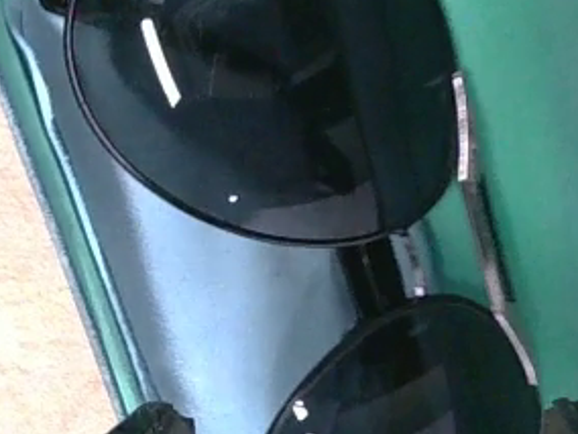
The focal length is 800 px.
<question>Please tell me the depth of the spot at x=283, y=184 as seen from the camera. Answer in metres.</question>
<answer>Maybe 0.123m.</answer>
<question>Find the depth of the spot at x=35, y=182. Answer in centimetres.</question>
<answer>It's roughly 13.1cm from the lens.</answer>
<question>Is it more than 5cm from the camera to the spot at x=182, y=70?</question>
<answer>Yes</answer>
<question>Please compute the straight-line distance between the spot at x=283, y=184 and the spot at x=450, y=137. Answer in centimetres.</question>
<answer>approx 2.8cm</answer>
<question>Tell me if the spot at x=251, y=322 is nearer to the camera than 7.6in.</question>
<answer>Yes</answer>
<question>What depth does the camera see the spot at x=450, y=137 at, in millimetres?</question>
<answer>About 128mm from the camera.</answer>
